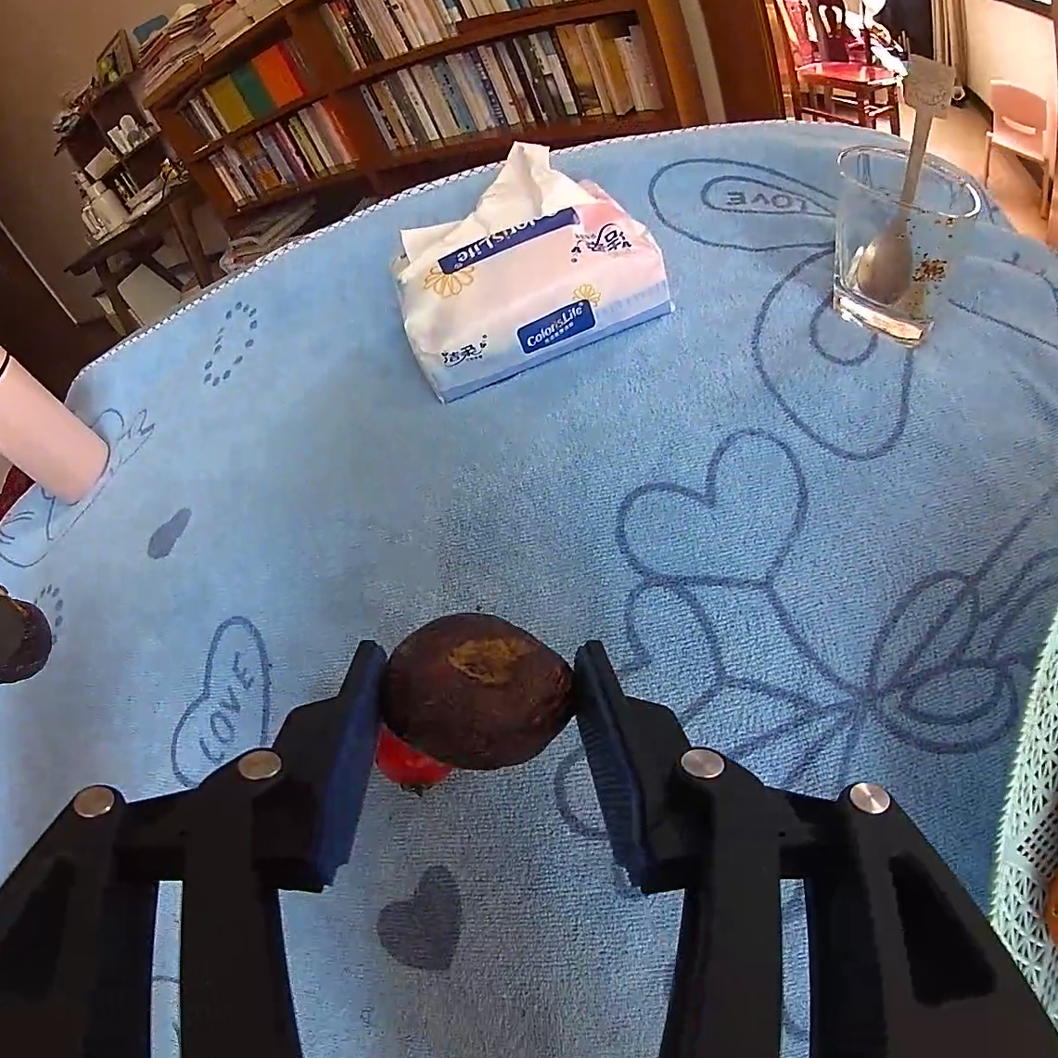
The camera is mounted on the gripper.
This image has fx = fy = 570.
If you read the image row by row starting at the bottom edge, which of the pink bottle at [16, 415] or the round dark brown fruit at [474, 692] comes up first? the round dark brown fruit
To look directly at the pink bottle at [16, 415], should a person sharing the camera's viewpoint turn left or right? left
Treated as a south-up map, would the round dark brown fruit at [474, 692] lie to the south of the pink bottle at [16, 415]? no
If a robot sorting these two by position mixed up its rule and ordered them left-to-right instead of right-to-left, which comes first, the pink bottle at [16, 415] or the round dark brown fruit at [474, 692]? the pink bottle
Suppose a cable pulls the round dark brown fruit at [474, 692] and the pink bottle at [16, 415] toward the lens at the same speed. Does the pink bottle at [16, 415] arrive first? no
